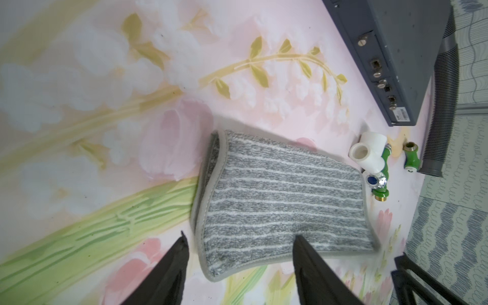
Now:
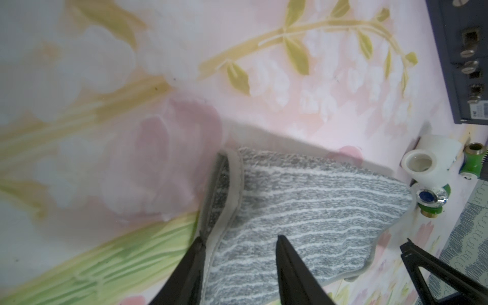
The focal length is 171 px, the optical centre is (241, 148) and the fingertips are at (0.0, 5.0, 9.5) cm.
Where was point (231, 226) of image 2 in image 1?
[221, 177]
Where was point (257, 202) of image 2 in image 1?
[237, 161]
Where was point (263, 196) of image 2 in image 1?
[241, 157]
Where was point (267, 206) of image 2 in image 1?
[244, 167]
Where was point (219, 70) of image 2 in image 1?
[211, 83]
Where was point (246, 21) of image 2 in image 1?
[226, 55]
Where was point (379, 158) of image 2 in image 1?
[330, 149]
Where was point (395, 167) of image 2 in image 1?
[344, 157]
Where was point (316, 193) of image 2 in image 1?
[280, 166]
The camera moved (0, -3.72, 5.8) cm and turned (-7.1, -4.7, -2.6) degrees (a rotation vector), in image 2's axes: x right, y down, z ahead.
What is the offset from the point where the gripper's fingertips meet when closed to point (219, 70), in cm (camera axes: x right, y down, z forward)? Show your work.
Match in image 1: (211, 83)
Lens distortion: small, but non-square pixels can throw off triangulation
Depth ≈ 10.1 cm
Right of the camera ≈ -1.3 cm
Down from the camera ≈ -4.4 cm
From the fingertips = (right, down, depth) - fingertips = (-1.3, -4.4, 10.1) - (0.0, 5.0, 9.5) = (-1.3, -9.4, 0.6) cm
Between the fingers? no
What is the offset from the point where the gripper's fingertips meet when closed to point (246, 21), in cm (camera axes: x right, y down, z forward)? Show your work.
Match in image 1: (226, 55)
Lens distortion: small
Without the rotation = (226, 55) rotated by (7.1, 4.7, 2.6) degrees = (245, 25)
Disparity in y = 25 - 21 = 4 px, too small to triangulate
Depth ≈ 10.1 cm
Right of the camera ≈ 0.3 cm
Down from the camera ≈ -7.1 cm
From the fingertips = (right, down, depth) - fingertips = (0.3, -7.1, 10.1) - (0.0, 5.0, 9.5) = (0.3, -12.1, 0.6) cm
Between the fingers? no
